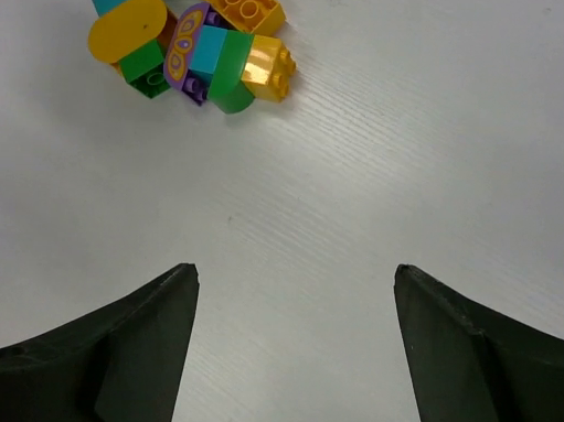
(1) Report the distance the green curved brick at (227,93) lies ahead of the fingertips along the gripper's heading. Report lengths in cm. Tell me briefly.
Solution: I'd say 15.7 centimetres.
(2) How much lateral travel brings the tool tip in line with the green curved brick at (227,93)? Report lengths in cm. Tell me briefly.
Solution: Approximately 4.3 centimetres to the left.
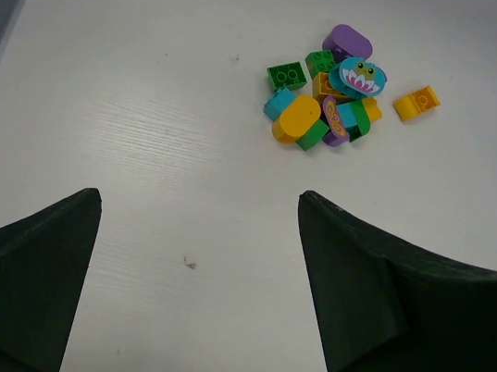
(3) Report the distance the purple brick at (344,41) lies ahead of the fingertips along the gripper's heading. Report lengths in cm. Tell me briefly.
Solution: I'd say 34.9 centimetres.
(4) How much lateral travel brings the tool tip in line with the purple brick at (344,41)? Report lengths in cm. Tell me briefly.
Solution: Approximately 18.6 centimetres to the right.
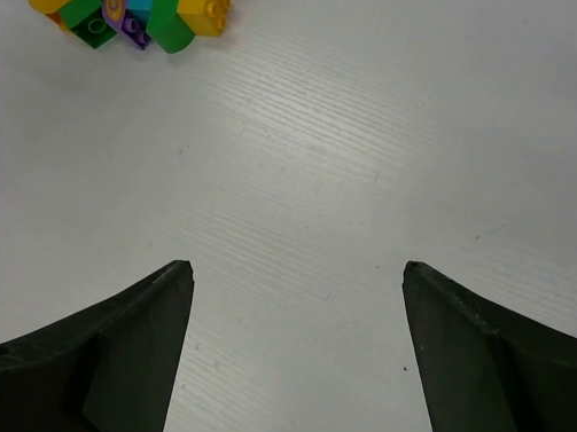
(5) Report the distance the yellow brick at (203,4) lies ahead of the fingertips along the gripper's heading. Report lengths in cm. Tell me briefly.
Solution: I'd say 21.3 centimetres.
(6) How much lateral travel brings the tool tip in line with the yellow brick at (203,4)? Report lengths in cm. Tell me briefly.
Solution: Approximately 6.2 centimetres to the left.
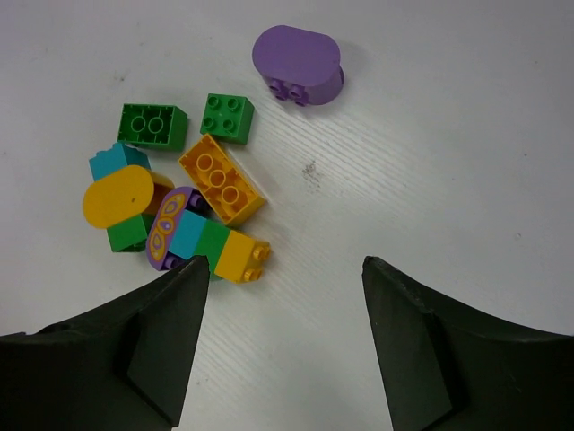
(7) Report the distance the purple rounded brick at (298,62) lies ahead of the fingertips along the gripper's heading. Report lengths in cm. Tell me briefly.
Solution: I'd say 15.0 centimetres.
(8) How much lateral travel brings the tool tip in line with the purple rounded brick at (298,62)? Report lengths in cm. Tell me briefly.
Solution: Approximately 0.8 centimetres to the right.
